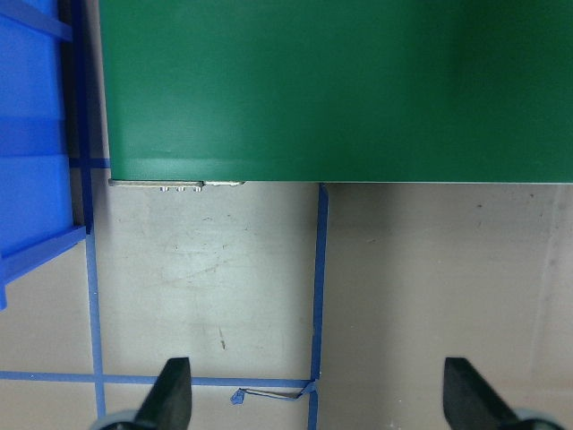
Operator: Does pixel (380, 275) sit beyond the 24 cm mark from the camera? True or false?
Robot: true
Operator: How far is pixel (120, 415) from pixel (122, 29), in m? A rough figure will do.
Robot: 0.40 m
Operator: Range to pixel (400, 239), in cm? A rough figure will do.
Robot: 43 cm
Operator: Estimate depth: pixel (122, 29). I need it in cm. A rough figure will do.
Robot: 33 cm
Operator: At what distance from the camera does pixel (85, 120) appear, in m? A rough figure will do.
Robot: 0.41 m
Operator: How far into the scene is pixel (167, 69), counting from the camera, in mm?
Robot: 333 mm
